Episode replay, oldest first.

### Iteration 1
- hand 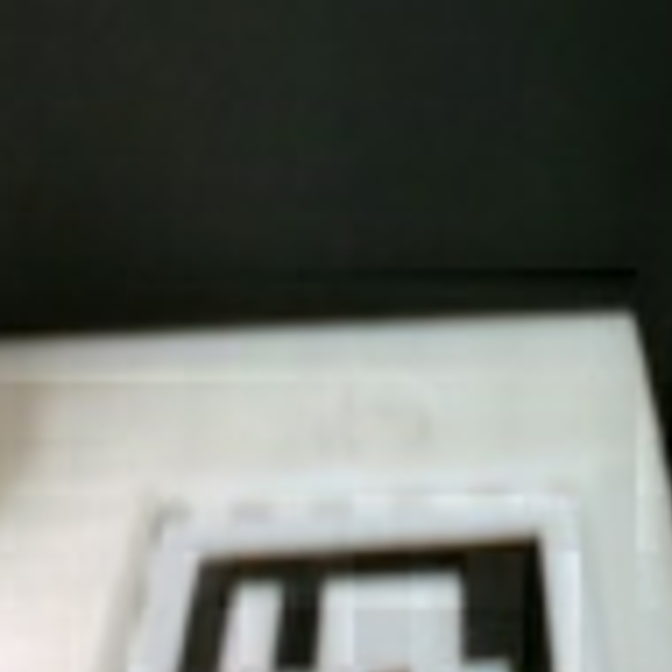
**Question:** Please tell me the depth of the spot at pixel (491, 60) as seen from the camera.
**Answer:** Approximately 3.0 inches


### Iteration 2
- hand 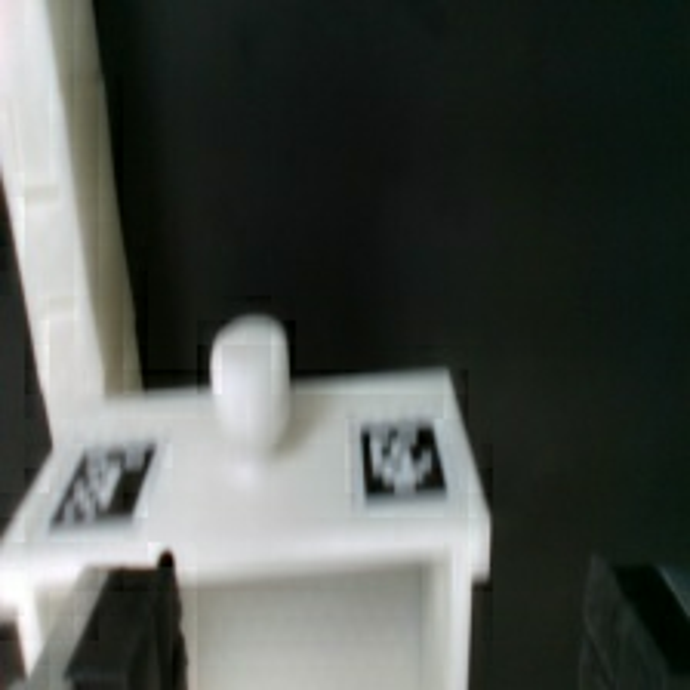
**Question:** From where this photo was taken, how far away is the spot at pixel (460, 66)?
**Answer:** Approximately 6.9 inches

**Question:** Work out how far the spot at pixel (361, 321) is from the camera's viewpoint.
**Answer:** Approximately 7.8 inches

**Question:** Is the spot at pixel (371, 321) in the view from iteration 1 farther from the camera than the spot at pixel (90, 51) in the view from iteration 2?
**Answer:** No

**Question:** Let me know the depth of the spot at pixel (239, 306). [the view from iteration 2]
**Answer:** Approximately 7.7 inches

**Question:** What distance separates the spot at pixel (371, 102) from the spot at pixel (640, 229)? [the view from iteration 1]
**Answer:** Approximately 0.8 inches

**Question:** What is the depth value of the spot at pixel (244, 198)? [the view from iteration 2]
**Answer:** Approximately 7.3 inches

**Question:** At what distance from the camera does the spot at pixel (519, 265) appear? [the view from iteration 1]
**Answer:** Approximately 3.2 inches

